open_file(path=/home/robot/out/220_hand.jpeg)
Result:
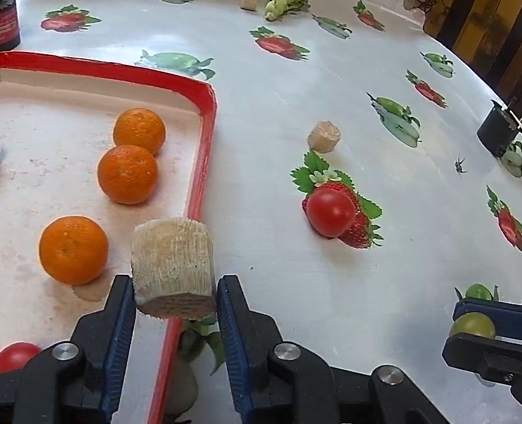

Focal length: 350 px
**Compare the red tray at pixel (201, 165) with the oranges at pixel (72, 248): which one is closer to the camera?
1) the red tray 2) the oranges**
2)

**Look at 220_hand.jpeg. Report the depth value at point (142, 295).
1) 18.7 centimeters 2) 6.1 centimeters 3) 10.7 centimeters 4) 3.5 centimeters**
3)

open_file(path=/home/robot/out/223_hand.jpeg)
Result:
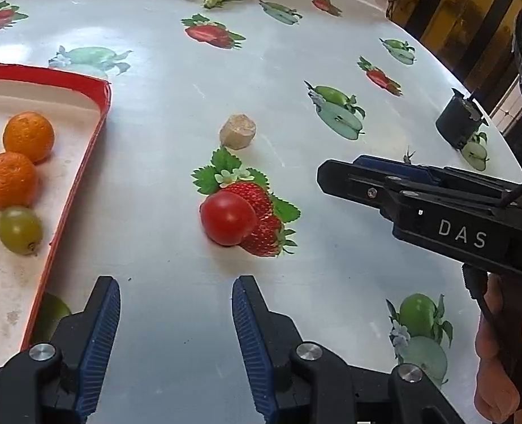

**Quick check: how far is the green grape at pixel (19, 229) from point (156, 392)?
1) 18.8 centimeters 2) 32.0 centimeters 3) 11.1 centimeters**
3)

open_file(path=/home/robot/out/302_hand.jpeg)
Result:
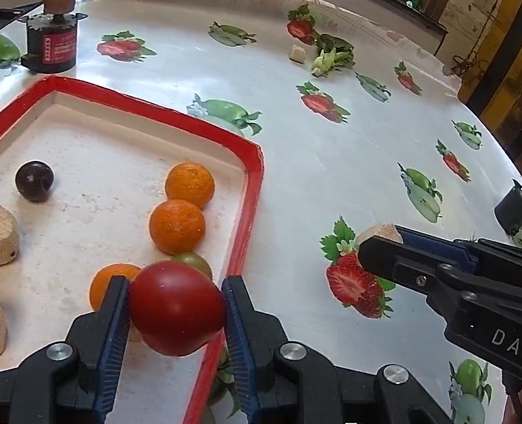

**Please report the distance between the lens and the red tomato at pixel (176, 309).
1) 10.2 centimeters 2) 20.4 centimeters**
1)

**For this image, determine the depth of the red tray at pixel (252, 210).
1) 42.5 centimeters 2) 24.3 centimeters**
2)

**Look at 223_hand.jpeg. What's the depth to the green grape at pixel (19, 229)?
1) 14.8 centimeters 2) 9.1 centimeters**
1)

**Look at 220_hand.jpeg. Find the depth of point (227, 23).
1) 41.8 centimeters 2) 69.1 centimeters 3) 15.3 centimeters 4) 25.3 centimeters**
1)

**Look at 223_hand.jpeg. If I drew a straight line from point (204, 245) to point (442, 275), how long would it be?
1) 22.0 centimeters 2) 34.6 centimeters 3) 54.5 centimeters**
1)

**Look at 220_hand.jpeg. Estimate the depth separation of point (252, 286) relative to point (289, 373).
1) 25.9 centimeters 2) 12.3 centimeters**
2)

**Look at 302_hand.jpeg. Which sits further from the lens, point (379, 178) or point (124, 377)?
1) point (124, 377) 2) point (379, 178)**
2)

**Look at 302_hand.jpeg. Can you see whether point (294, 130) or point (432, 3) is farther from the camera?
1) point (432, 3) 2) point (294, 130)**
1)

